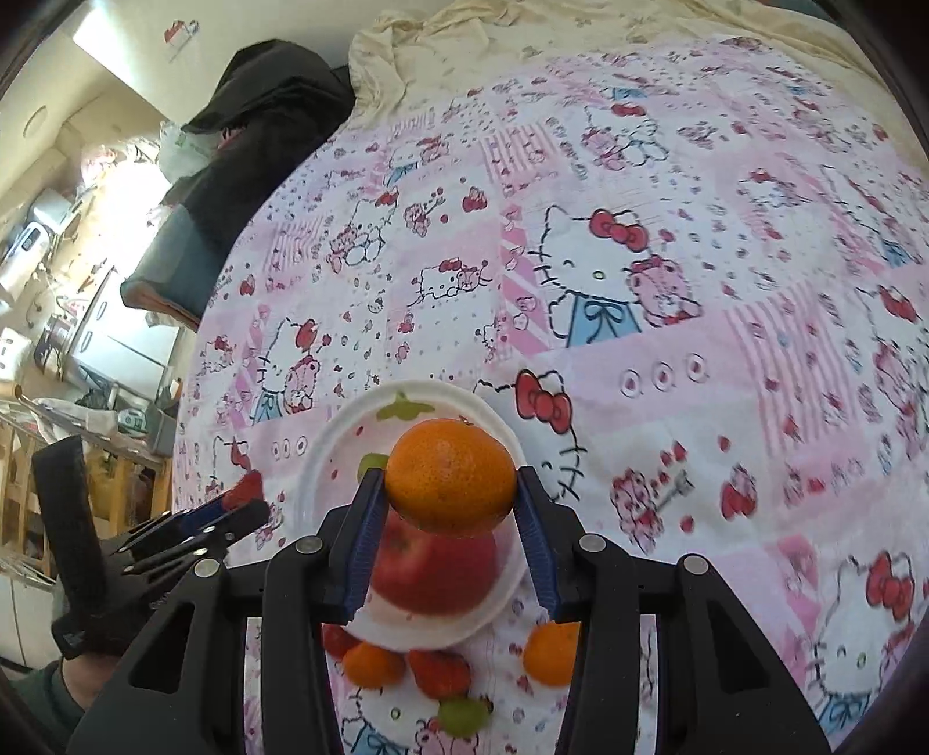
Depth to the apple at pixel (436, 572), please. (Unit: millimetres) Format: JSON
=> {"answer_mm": 170}
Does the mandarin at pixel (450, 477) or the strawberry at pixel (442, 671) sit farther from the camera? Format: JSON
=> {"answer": "strawberry"}
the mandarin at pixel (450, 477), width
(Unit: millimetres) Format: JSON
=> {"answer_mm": 41}
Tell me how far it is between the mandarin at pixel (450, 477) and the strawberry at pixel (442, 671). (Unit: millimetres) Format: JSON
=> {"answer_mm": 162}
